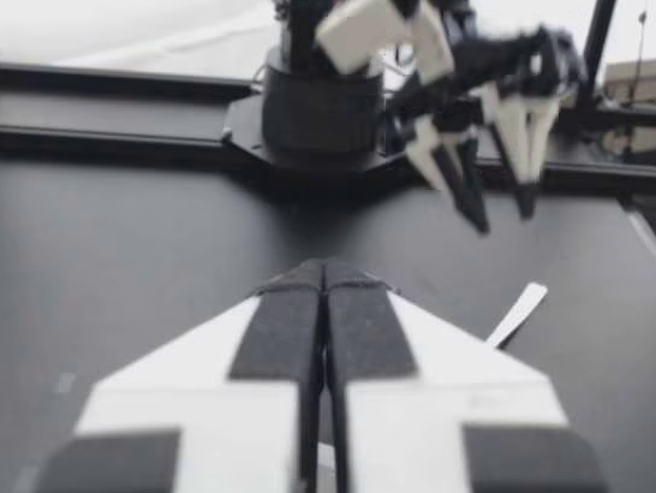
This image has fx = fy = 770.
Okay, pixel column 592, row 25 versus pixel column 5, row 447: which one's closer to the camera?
pixel column 5, row 447

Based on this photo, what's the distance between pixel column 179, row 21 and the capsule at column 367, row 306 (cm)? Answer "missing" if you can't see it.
missing

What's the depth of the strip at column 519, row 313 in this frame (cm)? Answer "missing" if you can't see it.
58.1 centimetres

